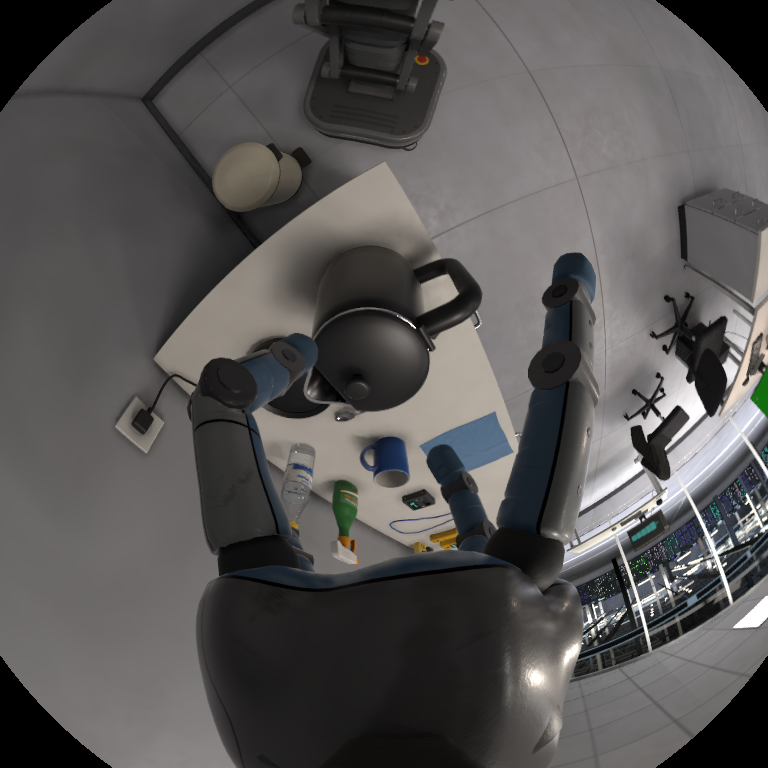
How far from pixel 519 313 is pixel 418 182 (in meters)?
0.874

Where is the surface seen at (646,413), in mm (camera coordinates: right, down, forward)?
(2559, 288, 1912)

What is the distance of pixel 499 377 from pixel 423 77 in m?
1.640

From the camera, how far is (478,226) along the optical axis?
1128 millimetres

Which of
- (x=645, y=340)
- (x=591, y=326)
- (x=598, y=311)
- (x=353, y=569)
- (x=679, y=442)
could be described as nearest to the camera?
(x=591, y=326)

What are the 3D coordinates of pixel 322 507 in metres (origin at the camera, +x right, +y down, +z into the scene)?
(-0.192, 0.385, 0.813)

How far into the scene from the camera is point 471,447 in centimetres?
68.1

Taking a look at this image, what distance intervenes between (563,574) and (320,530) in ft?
34.073

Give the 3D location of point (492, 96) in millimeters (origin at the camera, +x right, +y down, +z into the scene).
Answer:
(473, -1254, 709)

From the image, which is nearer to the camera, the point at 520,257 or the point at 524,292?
the point at 520,257

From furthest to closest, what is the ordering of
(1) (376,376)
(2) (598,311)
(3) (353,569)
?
(2) (598,311) → (3) (353,569) → (1) (376,376)

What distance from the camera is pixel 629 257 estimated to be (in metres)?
1.144

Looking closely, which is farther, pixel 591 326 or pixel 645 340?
pixel 645 340

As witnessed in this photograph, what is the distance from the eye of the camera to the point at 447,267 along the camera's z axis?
12.87 inches

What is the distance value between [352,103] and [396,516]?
145.1cm

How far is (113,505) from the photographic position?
0.291m

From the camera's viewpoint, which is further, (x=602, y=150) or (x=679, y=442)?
(x=679, y=442)

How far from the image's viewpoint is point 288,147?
0.866 m

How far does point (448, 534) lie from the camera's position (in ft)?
3.324

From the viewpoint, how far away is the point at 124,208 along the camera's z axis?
45.4 centimetres

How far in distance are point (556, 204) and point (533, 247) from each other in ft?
0.893

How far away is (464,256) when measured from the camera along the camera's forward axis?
4.019ft

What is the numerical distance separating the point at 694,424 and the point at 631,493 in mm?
1513
